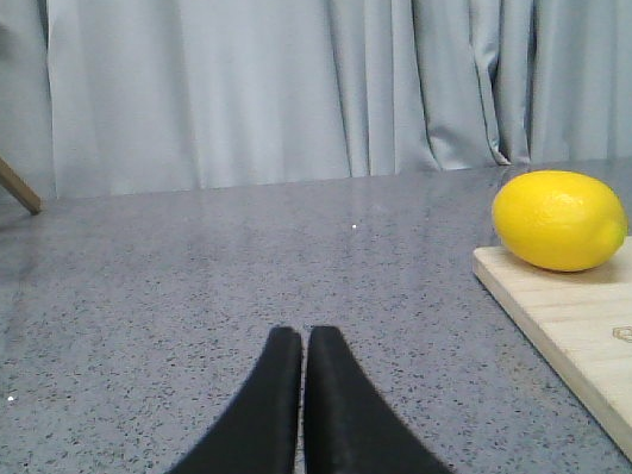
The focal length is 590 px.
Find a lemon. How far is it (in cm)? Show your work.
Location: (559, 219)
Edges: (559, 170), (559, 270)
Size in the image = 270 - 170 = 100 px
Actual size ~ 6.7 cm
Distance from the camera = focal length * actual size / size in the image = 590 * 6.7 / 100 = 39.5 cm
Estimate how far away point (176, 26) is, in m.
0.722
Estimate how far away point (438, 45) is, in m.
0.726
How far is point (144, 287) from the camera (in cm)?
46.7
